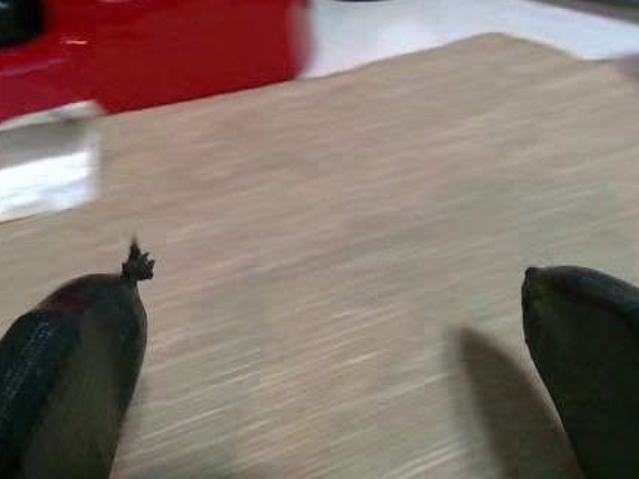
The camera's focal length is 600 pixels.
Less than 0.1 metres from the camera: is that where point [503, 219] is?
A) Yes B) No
B) No
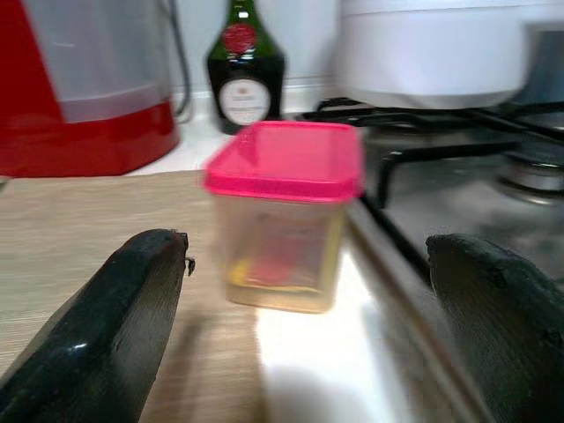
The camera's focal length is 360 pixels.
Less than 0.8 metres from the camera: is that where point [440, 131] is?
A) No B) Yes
B) Yes
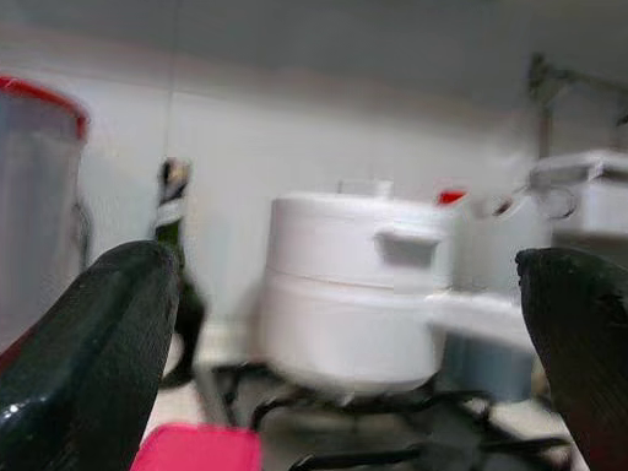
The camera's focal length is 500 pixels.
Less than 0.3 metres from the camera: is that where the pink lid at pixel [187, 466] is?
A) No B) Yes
B) Yes
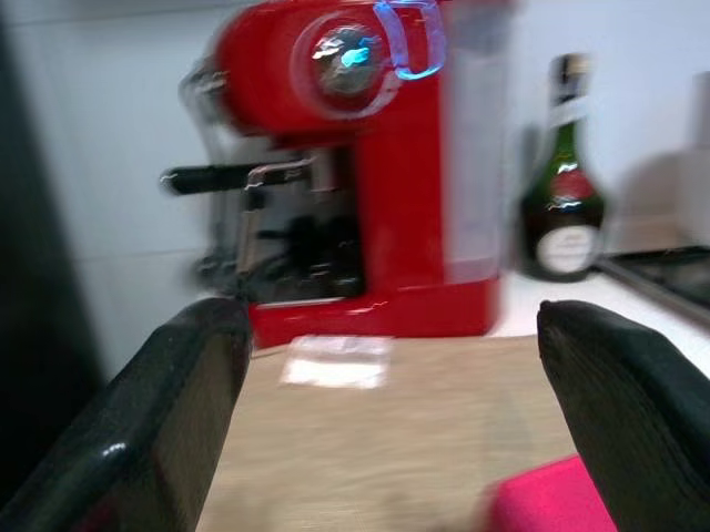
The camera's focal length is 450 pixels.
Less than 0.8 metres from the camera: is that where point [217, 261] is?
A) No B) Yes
B) Yes
